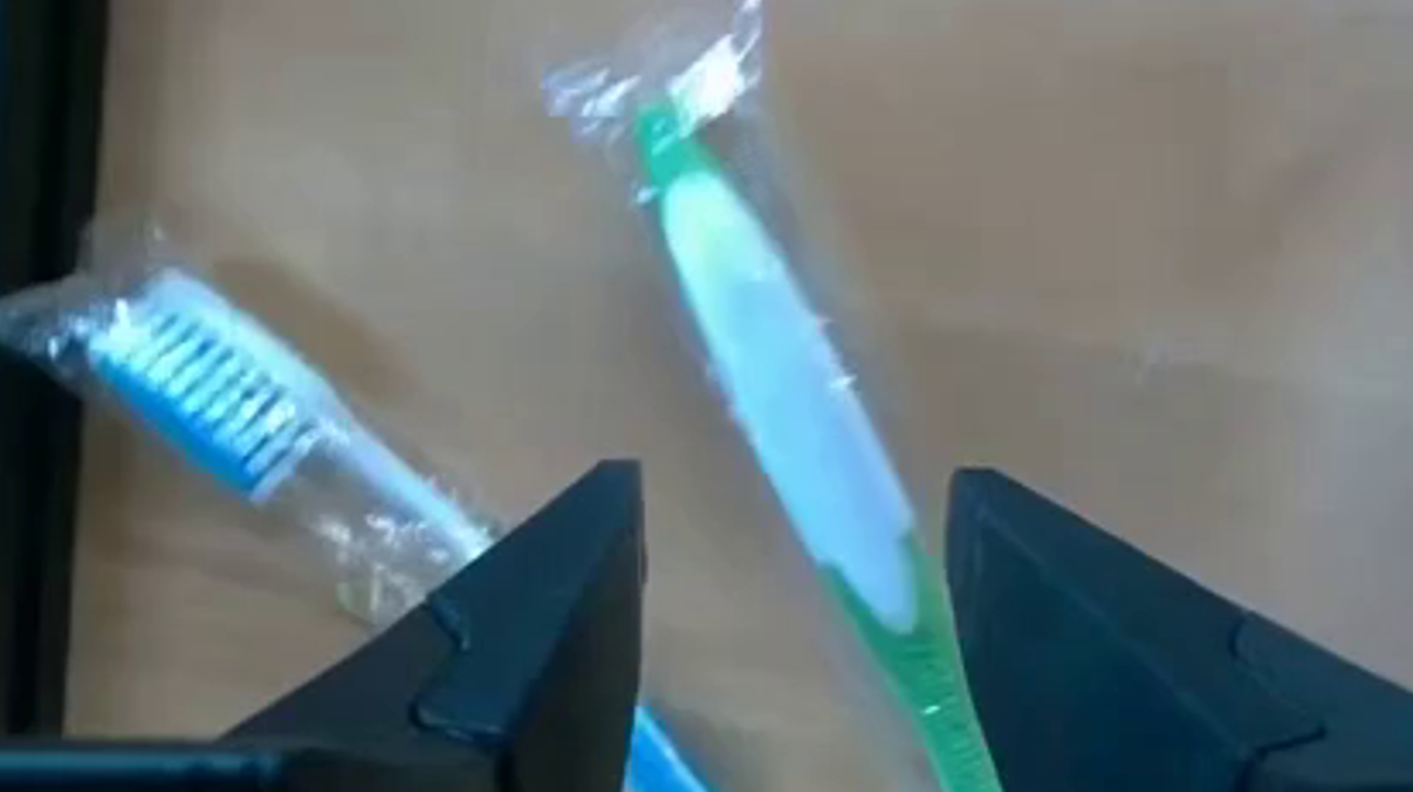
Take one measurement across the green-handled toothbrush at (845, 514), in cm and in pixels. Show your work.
Actual span ~ 1.4 cm
Edge pixels: (800, 537), (901, 487)
Span in the image = sqrt((901 - 800)**2 + (537 - 487)**2) = 113 px
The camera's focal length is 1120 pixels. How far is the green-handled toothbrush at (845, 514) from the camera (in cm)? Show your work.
Distance = focal length * actual span / span in the image = 1120 * 1.4 / 113 = 13.9 cm
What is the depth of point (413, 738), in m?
0.057
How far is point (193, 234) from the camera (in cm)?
14.8
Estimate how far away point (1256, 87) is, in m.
0.129
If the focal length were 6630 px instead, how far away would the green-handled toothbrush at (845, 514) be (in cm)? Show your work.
Distance = focal length * actual span / span in the image = 6630 * 1.4 / 113 = 82.1 cm
